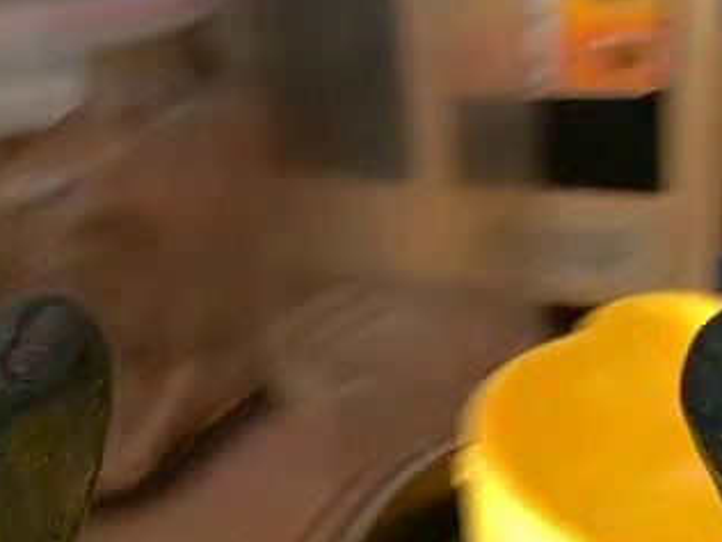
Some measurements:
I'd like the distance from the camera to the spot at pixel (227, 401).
29.9 cm
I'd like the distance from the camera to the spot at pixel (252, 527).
27.2 cm
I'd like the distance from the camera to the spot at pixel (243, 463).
30.1 cm
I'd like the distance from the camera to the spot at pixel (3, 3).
23.5 cm
